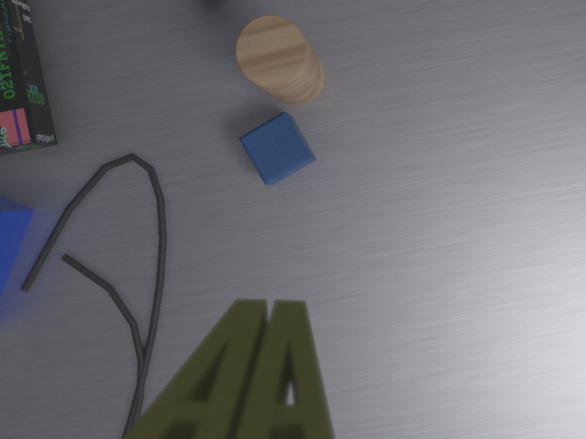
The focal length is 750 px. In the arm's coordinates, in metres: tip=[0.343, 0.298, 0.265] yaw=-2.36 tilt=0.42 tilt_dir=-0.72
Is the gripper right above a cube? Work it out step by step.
Cube: pixel (277, 149)
Where the gripper would land: (367, 220)
Gap right in the image ≈ -0.040 m
Gap up in the image ≈ 0.033 m
Image right, in the arm's axes = (cos(yaw), sin(yaw)) = (cos(-2.36), sin(-2.36)) = (-0.710, -0.704)
Image up, in the arm's axes = (-sin(yaw), cos(yaw)) = (0.704, -0.710)
Move = gap right * image right + gap up * image up = -0.040 * (-0.710, -0.704) + 0.033 * (0.704, -0.710) = (0.052, 0.005) m
Target = tip + move = (0.343, 0.298) + (0.052, 0.005) = (0.395, 0.303) m
Distance to move = sqrt(0.052^2 + 0.005^2) = 0.052 m
Lined up (within 0.02 m)? 0.052 >= 0.02, so no
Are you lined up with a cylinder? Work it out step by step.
Cylinder: pixel (280, 60)
Where the gripper would land: (367, 220)
Gap right in the image ≈ -0.033 m
Gap up in the image ≈ 0.065 m
Image right, in the arm's axes = (cos(yaw), sin(yaw)) = (cos(-2.36), sin(-2.36)) = (-0.710, -0.704)
Image up, in the arm's axes = (-sin(yaw), cos(yaw)) = (0.704, -0.710)
Move = gap right * image right + gap up * image up = -0.033 * (-0.710, -0.704) + 0.065 * (0.704, -0.710) = (0.069, -0.023) m
Target = tip + move = (0.343, 0.298) + (0.069, -0.023) = (0.412, 0.275) m
Distance to move = sqrt(0.069^2 + (-0.023)^2) = 0.073 m
Lined up (within 0.02 m)? 0.073 >= 0.02, so no
